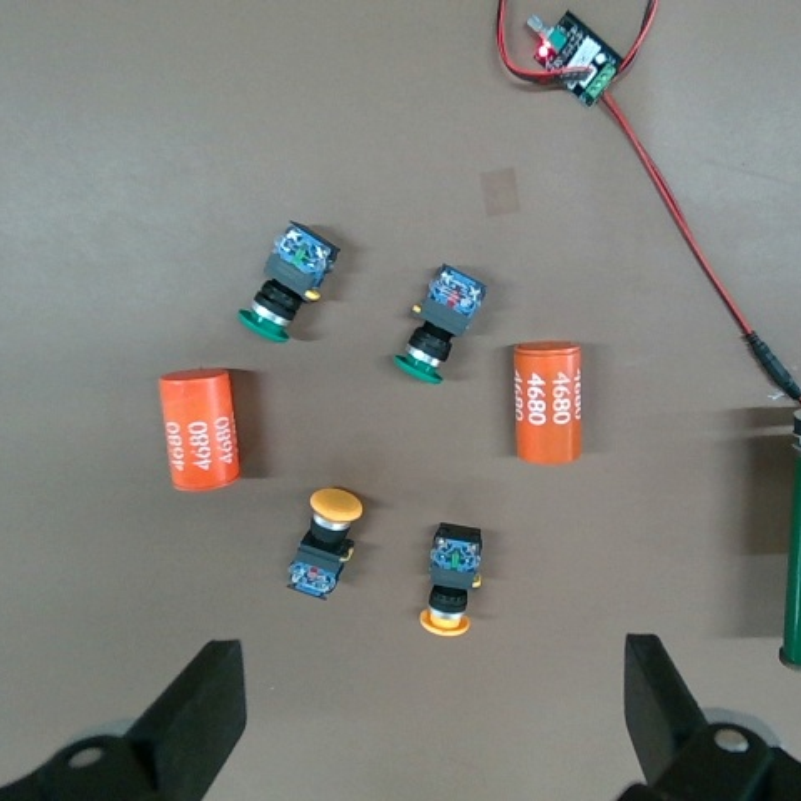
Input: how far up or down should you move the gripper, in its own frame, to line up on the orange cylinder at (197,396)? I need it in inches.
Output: Up 1.8 inches
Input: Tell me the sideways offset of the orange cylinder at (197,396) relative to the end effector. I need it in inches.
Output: Left 7.3 inches
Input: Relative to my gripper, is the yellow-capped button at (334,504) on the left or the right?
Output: Left
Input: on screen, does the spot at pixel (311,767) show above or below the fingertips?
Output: Below
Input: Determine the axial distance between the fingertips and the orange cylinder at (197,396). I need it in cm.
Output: 28.6 centimeters
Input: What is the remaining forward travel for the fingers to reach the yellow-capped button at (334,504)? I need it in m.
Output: 0.310 meters
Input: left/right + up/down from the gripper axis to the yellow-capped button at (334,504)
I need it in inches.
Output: Left 3.8 inches, then down 1.4 inches
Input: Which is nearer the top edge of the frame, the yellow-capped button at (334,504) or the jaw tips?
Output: The yellow-capped button at (334,504)
